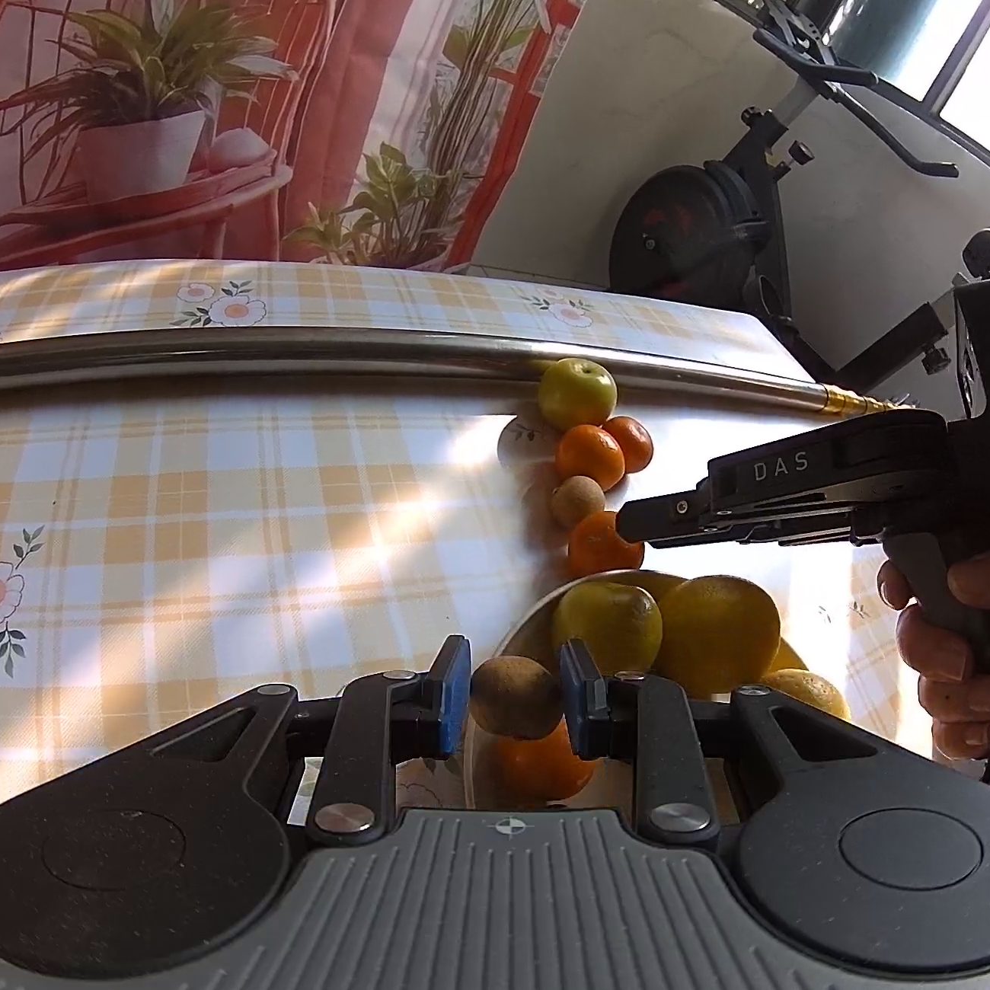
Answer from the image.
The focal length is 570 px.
depth to the small orange at [588, 451] (centimeters): 30.3
the small orange at [588, 451] real width (centimeters): 3.8
measured depth of the kiwi at [515, 696] (centimeters): 13.4
